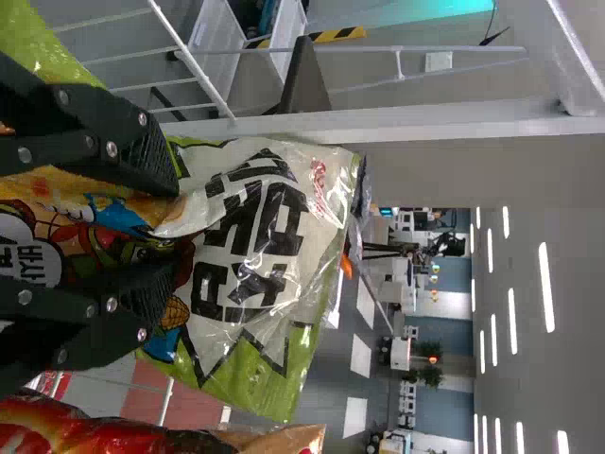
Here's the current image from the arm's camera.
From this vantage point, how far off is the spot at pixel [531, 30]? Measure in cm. 15.3 cm
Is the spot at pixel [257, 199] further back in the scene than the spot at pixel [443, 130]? no
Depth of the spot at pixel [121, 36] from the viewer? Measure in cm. 143.6 cm
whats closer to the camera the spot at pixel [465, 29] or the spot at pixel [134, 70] the spot at pixel [134, 70]
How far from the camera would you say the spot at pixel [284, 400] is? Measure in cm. 17.6 cm
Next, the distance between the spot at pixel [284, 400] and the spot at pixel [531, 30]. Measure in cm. 19.6 cm
